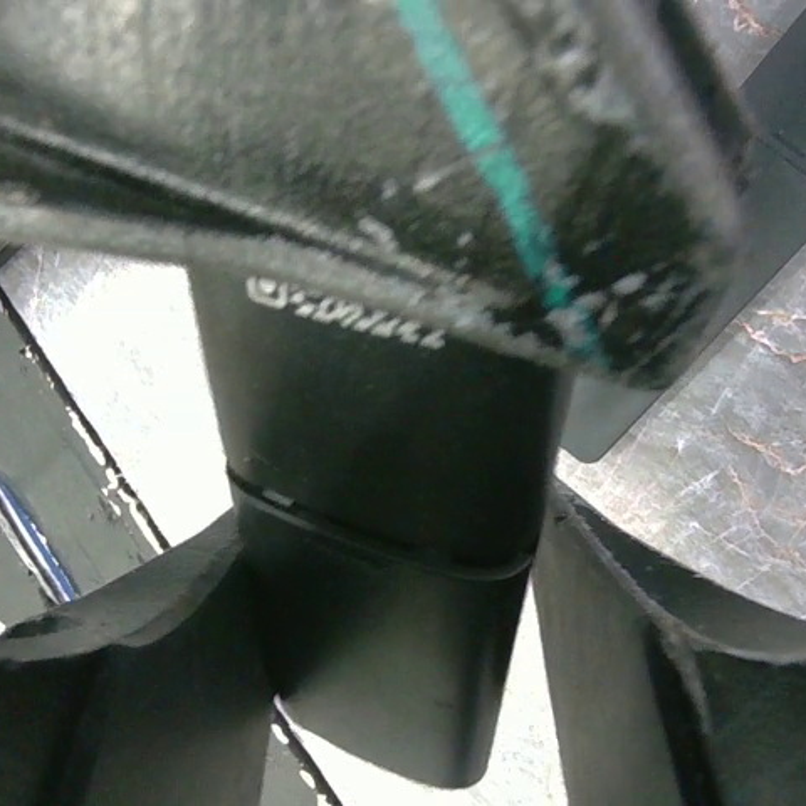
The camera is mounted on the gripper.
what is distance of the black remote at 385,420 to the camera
68 millimeters.
